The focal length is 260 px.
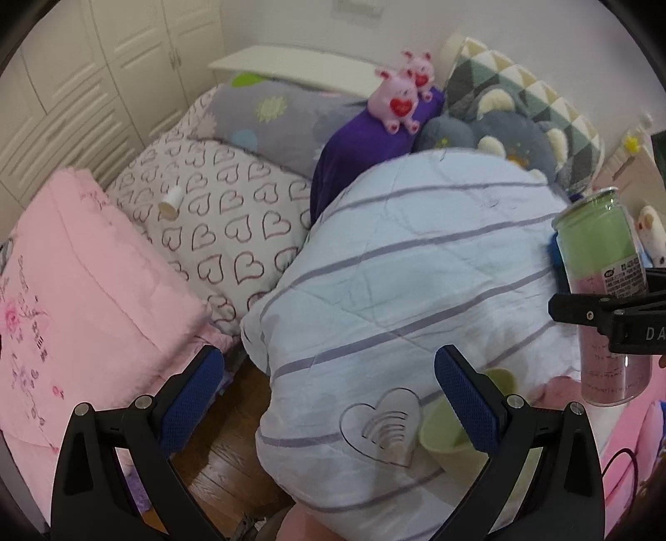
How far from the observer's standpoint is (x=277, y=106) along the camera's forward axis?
75.9cm

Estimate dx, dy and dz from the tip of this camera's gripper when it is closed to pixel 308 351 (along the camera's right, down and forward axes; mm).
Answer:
(-14, 23, 53)

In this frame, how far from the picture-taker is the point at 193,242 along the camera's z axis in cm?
68.6

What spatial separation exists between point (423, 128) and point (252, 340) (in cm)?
69.2

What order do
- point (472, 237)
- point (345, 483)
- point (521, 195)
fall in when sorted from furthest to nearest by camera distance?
point (521, 195) → point (472, 237) → point (345, 483)

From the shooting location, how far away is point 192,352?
17.44 inches

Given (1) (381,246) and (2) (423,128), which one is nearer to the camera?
(1) (381,246)

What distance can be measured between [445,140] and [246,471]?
48.03 inches

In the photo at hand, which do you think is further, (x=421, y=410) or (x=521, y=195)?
(x=521, y=195)

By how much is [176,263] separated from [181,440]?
28.07 inches

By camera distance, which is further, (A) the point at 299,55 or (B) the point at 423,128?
(A) the point at 299,55

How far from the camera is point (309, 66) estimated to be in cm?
86.6

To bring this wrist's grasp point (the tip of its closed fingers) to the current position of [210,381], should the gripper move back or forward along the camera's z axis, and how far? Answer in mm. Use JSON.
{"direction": "back", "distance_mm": 40}

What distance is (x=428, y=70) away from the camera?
54.1cm

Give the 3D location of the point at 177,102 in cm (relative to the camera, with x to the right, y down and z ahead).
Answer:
(-96.5, -110.5, 117.3)

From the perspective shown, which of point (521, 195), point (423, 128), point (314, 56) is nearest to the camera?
point (521, 195)

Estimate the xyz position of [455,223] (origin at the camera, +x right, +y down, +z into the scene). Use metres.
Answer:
(0.133, -0.052, 0.239)

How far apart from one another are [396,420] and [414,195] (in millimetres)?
211

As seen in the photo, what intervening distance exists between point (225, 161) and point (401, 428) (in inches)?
36.94

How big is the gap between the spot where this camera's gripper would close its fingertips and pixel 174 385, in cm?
7.9

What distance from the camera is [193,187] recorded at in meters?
0.769

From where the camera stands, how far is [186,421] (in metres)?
0.068

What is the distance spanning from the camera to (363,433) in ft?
0.521

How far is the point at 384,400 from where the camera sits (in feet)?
0.554

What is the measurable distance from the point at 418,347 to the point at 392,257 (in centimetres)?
7.9

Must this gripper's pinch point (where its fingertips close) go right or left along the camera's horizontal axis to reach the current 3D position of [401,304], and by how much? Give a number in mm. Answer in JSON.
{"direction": "right", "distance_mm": 60}

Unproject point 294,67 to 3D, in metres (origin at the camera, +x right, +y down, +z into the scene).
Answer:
(-0.146, -0.913, 0.859)
